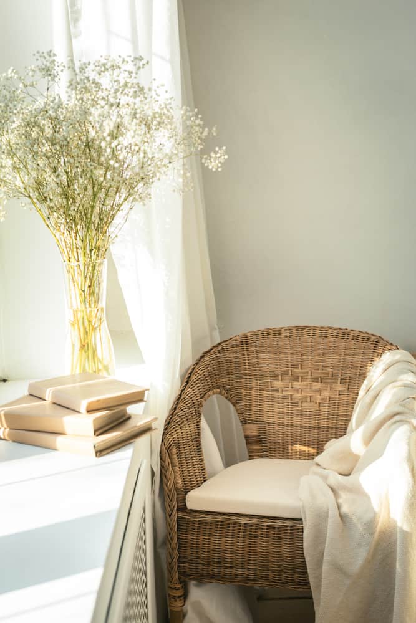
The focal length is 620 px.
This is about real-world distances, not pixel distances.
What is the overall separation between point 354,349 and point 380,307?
0.54m

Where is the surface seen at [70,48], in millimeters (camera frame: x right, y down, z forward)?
(-380, -725, 1697)

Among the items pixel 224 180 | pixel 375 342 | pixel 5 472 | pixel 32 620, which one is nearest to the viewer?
pixel 32 620

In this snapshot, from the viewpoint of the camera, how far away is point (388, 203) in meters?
2.46

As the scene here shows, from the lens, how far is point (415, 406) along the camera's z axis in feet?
5.38

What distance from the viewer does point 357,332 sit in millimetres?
2061

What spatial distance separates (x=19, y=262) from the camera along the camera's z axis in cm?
182

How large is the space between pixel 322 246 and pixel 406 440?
1.18 meters

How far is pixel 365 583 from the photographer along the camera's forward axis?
1.41m

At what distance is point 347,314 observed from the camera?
252cm

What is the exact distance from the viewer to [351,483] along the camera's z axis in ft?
4.94

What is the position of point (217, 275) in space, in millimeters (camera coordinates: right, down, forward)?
(38, -149, 2512)

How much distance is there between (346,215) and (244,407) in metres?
0.92

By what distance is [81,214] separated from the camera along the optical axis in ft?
4.64

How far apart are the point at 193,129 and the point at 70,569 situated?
1.09m

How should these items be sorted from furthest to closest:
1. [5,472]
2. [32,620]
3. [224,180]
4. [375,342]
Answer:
[224,180]
[375,342]
[5,472]
[32,620]

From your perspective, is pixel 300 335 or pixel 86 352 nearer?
pixel 86 352

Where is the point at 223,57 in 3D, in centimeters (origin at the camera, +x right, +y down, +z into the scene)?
(6, -99, 239)

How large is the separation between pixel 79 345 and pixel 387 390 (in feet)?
2.81

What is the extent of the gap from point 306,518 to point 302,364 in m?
0.65

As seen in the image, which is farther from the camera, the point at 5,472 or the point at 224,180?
the point at 224,180

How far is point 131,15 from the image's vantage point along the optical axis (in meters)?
1.63
